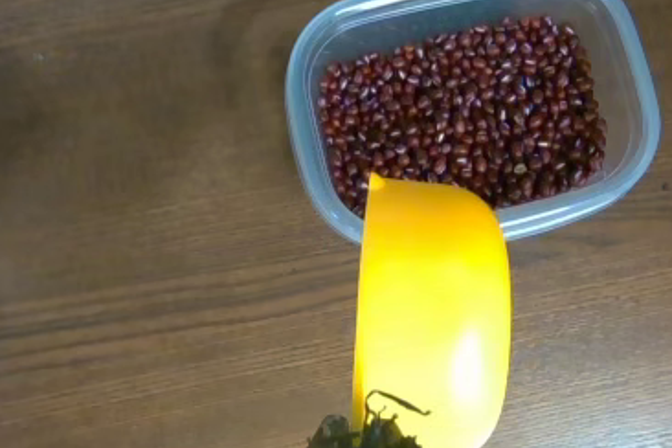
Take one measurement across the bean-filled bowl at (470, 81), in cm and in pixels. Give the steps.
True size ≈ 16.2 cm
Edges: (293, 143), (648, 73)
Size in pixels = sqrt((648 - 293)^2 + (143 - 73)^2) = 362 px
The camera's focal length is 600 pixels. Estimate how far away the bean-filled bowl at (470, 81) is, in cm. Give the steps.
Depth = focal length * true size / size in pixels = 600 * 16.2 / 362 = 26.9 cm
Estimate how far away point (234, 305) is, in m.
0.32
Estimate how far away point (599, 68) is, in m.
0.29
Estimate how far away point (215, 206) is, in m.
0.33
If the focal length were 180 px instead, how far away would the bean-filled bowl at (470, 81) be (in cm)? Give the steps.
Depth = focal length * true size / size in pixels = 180 * 16.2 / 362 = 8.1 cm
